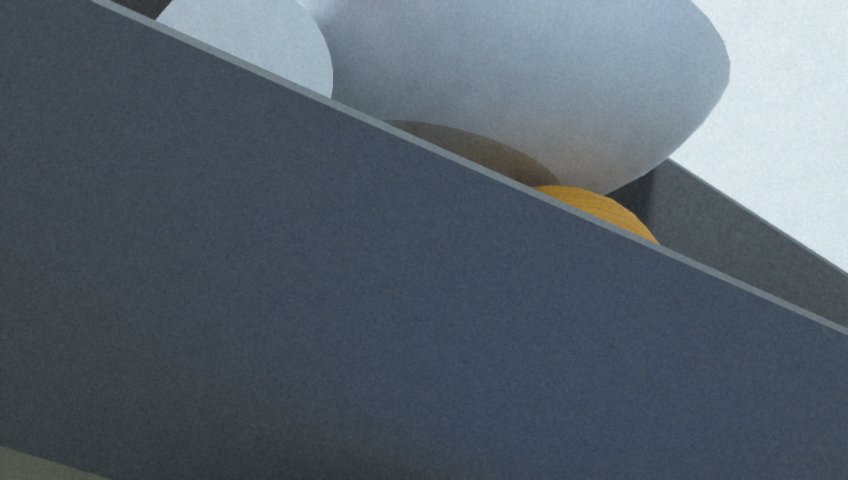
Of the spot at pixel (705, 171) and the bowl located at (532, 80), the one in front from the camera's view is the bowl located at (532, 80).
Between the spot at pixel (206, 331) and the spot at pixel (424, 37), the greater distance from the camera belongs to the spot at pixel (424, 37).
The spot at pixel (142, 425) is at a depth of 225 millimetres.
